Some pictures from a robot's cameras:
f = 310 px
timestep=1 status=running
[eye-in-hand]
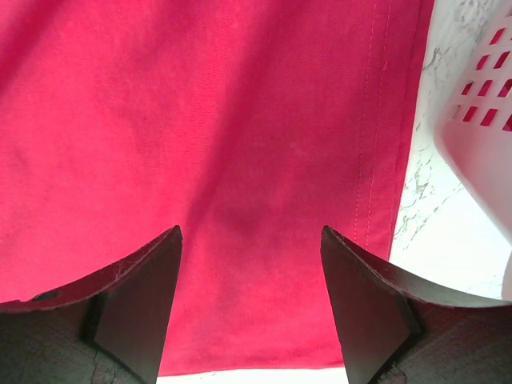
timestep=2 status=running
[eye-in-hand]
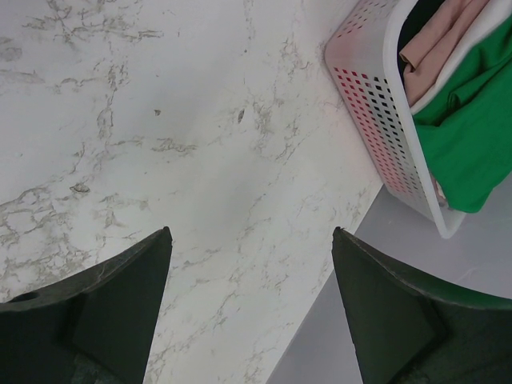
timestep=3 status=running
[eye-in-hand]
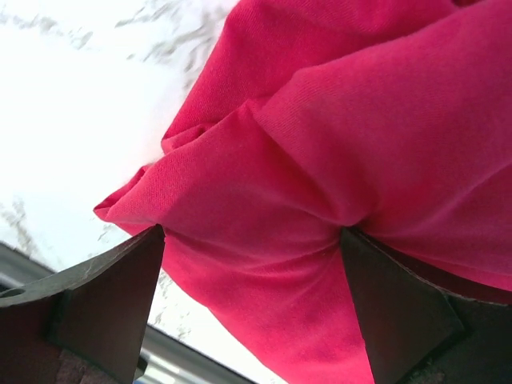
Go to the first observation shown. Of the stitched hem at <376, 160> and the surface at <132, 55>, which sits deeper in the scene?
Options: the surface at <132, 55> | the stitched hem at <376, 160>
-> the stitched hem at <376, 160>
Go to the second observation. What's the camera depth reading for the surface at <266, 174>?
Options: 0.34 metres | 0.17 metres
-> 0.34 metres
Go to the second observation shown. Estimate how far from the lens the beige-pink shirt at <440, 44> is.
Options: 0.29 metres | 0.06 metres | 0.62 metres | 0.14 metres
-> 0.29 metres
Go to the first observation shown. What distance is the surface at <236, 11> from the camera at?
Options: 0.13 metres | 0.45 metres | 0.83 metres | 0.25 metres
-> 0.13 metres
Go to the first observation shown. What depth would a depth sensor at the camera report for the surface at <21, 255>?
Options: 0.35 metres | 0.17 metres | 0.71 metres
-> 0.17 metres
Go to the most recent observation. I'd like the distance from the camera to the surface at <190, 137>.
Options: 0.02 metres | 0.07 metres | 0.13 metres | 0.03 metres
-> 0.13 metres
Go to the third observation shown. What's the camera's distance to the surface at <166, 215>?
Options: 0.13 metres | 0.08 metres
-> 0.13 metres
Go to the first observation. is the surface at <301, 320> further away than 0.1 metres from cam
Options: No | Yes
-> Yes
